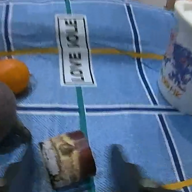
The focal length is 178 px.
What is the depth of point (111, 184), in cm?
11.6
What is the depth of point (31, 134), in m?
0.138
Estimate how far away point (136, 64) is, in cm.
20.3
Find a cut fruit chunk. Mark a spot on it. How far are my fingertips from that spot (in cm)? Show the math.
Where the fingertips would meet: at (72, 151), depth ≈ 12.9 cm
Cut fruit chunk: at (68, 160), depth ≈ 9.9 cm
Ahead = object depth − fingertip depth = 9.9 − 12.9 = -3.0 cm
Right of the fingertips ≈ -0.3 cm
Down from the fingertips ≈ -0.3 cm
Total distance = √(ahead² + right² + down²) = √((-3.0)² + (-0.3)² + (-0.3)²) = 3.0 cm
